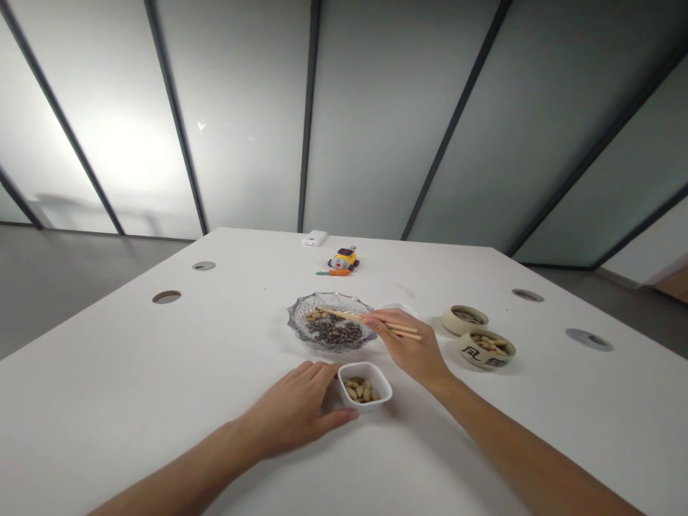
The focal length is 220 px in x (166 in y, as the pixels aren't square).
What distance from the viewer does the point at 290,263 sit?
71.2 cm

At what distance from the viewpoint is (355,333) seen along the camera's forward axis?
454 mm

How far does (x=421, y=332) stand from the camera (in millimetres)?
325

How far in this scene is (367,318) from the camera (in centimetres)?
35.1

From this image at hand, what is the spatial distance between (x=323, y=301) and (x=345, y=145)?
68.38 inches

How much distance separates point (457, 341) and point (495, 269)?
0.543m

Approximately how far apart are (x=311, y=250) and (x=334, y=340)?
18.71 inches

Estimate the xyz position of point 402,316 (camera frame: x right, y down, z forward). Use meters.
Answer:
(0.084, 0.117, 0.357)

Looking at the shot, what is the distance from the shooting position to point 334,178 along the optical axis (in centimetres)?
189.2

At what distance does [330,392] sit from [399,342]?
15.3 centimetres

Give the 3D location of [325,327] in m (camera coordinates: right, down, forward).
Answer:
(-0.042, 0.190, 0.457)

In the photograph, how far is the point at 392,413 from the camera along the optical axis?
12.93 inches

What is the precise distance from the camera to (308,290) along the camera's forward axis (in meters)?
0.598

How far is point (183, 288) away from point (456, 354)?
0.639 m

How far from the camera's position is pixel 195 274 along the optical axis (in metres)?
0.580

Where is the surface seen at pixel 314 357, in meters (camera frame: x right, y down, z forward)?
(-0.055, 0.237, 0.395)

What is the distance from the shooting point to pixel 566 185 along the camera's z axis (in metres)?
2.153

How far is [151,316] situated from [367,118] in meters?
1.964
